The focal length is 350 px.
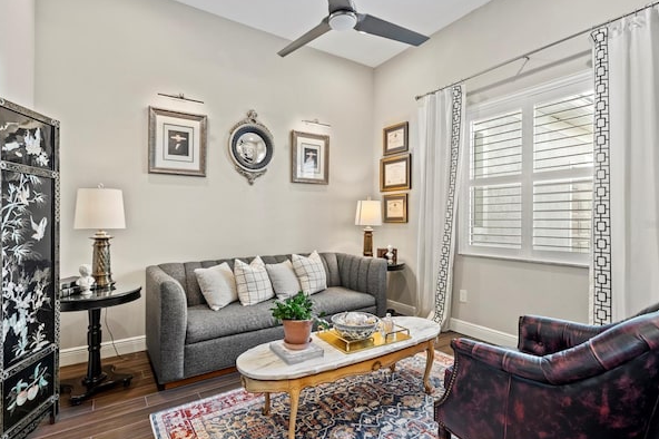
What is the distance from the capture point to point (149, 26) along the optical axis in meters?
3.22

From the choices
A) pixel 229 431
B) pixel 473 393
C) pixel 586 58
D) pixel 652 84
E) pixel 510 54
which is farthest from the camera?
pixel 510 54

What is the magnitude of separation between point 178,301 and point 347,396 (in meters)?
1.30

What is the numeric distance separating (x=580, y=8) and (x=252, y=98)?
2.98m

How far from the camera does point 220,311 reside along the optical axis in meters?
2.82

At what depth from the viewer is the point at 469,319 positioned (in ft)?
11.6

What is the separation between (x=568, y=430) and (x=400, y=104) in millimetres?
3858

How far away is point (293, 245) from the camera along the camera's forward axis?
4054 mm

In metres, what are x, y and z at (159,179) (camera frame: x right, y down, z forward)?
(-1.58, -0.37, 3.26)

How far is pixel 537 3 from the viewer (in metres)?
3.03

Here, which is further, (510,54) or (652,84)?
(510,54)

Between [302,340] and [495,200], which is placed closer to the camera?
[302,340]

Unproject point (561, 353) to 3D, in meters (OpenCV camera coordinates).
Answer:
(0.81, 0.47, 1.22)

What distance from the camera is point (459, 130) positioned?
3.55 m

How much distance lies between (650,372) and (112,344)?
353 cm

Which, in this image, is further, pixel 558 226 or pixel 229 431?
pixel 558 226

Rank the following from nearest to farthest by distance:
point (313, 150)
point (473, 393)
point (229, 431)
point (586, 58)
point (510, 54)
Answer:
point (473, 393) → point (229, 431) → point (586, 58) → point (510, 54) → point (313, 150)

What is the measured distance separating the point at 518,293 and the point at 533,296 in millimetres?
139

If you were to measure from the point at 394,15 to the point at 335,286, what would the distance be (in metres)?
2.89

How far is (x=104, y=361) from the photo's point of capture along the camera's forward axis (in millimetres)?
2910

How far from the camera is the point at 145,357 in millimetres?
3036

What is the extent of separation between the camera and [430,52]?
3976mm

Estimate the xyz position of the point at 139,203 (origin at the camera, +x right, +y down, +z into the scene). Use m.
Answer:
(-1.71, -0.14, 3.16)
